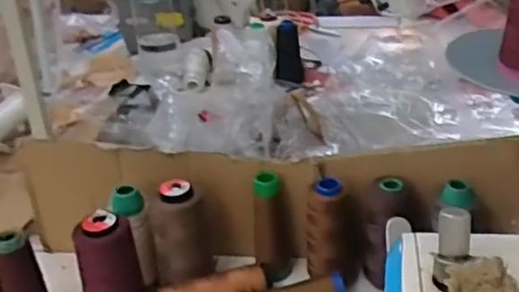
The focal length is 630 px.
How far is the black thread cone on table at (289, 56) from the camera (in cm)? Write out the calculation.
Edges: (289, 20), (289, 83)
Real size ≈ 10.4 cm
Apparent size = 83 − 20 = 63 px
Distance = focal length × real size / apparent size = 630 × 10.4 / 63 = 104.0 cm
